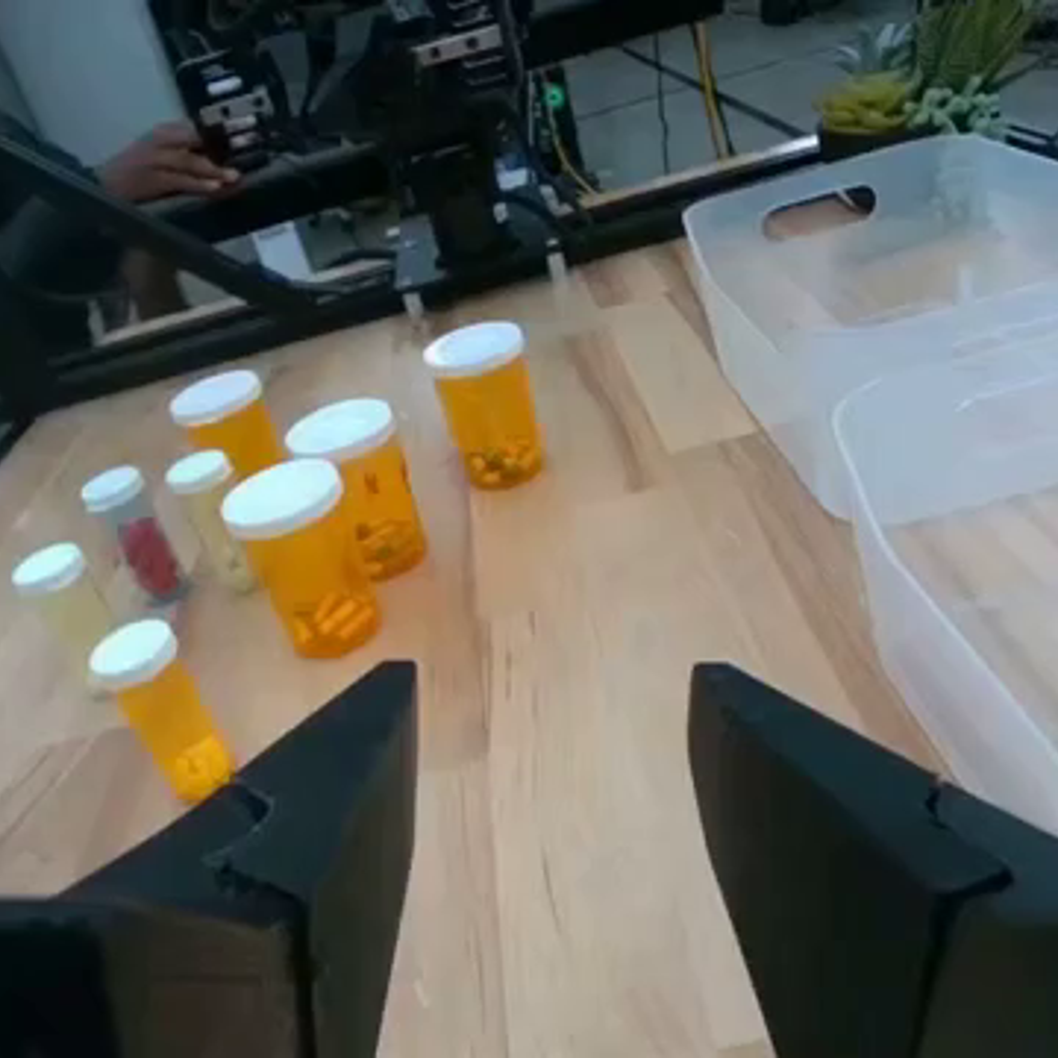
The width of the small medicine bottle at (283, 512) is 36 millimeters.
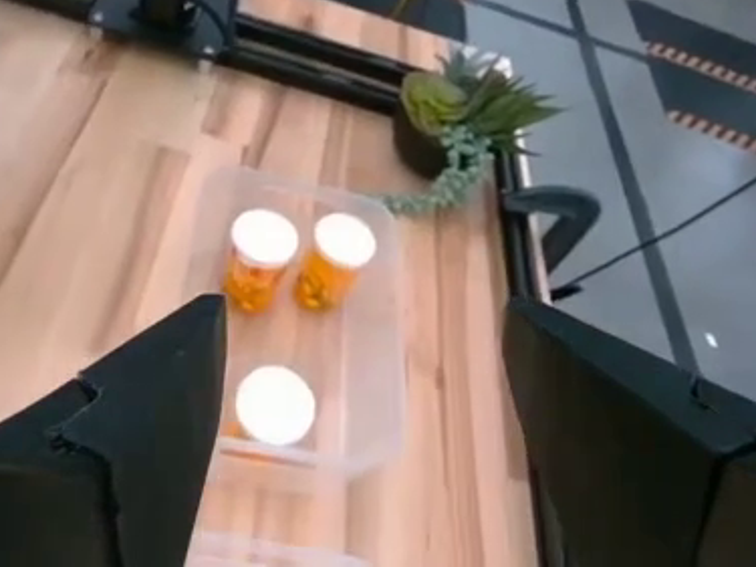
The width of the white cap at (273, 394) is 45 millimeters.
